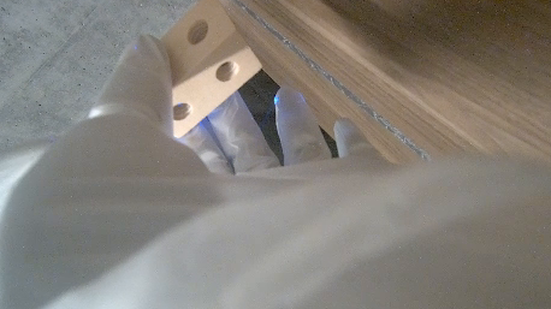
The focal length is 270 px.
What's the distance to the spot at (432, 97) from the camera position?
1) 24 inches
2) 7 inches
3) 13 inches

2

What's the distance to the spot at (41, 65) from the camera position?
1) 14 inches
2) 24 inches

2

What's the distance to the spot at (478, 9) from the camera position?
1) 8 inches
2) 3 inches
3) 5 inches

3

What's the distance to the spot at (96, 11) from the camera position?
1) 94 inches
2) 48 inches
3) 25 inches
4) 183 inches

3

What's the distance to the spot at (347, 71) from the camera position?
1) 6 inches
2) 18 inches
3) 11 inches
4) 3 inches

3

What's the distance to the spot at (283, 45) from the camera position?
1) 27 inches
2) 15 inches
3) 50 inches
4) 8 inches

2

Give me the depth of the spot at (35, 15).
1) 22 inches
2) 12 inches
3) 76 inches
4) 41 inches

1

